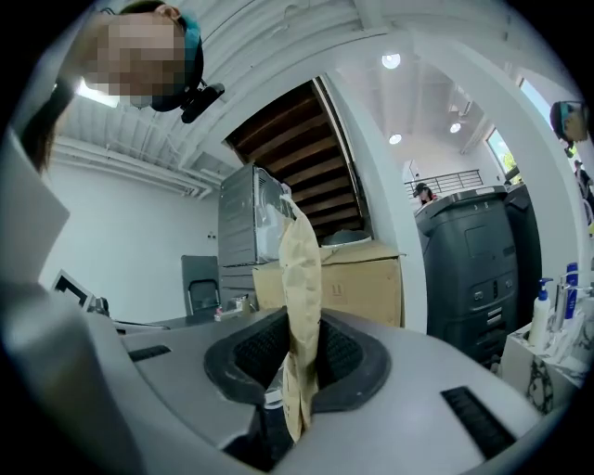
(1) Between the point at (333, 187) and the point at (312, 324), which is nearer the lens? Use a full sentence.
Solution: Of the point at (312, 324) and the point at (333, 187), the one in front from the camera's view is the point at (312, 324).
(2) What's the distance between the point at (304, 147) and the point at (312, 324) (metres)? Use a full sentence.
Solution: The point at (304, 147) and the point at (312, 324) sit about 1.92 metres from each other.
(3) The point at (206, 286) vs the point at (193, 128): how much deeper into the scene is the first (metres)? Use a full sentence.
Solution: Depth-wise, the point at (206, 286) exceeds the point at (193, 128) by 0.73 metres.
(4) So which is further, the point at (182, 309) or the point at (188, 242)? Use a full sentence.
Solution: Depth comparison of the point at (182, 309) and the point at (188, 242): the farther is the point at (188, 242).
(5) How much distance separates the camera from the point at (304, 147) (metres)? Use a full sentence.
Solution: Along the camera's viewing axis, the point at (304, 147) is 1.59 metres out.
